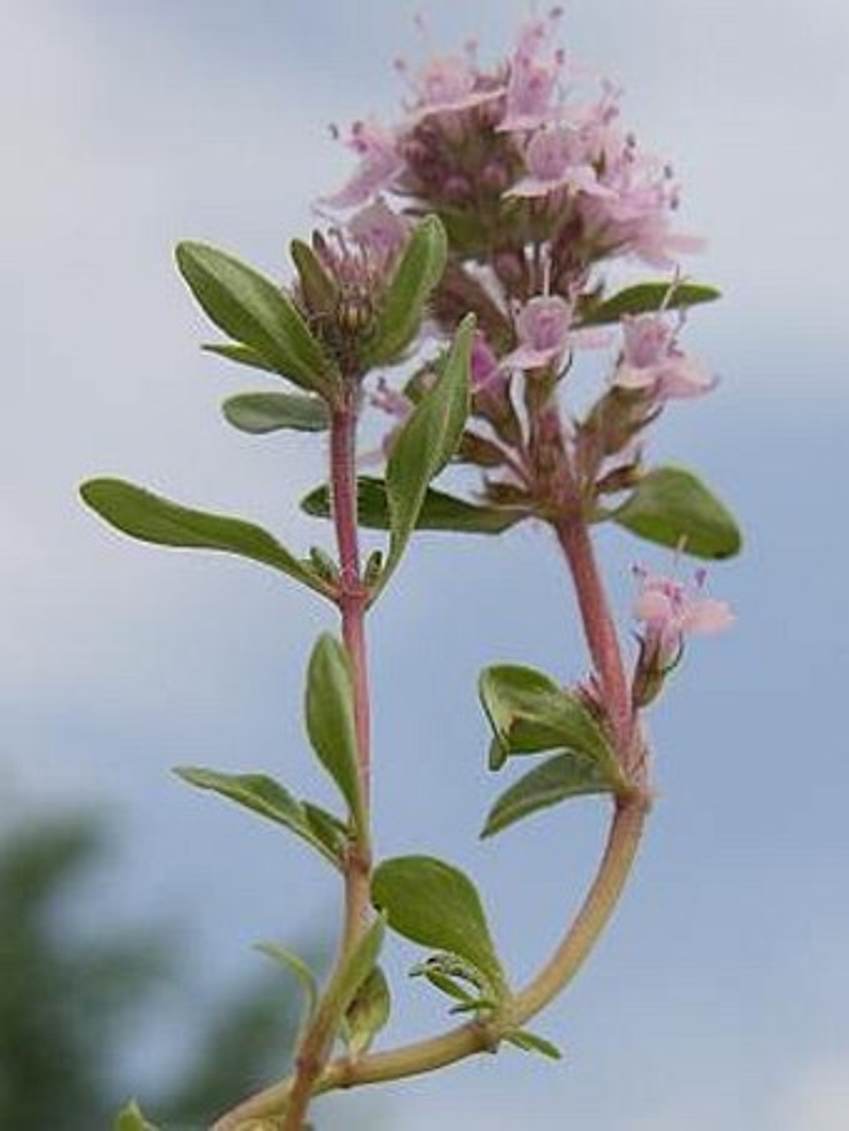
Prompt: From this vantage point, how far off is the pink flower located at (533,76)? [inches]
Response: Roughly 6.8 inches

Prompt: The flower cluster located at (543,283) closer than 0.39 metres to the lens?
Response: Yes

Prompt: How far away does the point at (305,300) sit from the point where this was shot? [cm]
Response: Roughly 15.3 centimetres

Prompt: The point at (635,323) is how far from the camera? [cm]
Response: Roughly 17.0 centimetres

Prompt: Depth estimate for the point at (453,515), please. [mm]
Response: Roughly 169 millimetres

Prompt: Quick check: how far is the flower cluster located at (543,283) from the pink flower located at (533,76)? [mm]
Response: Roughly 9 millimetres

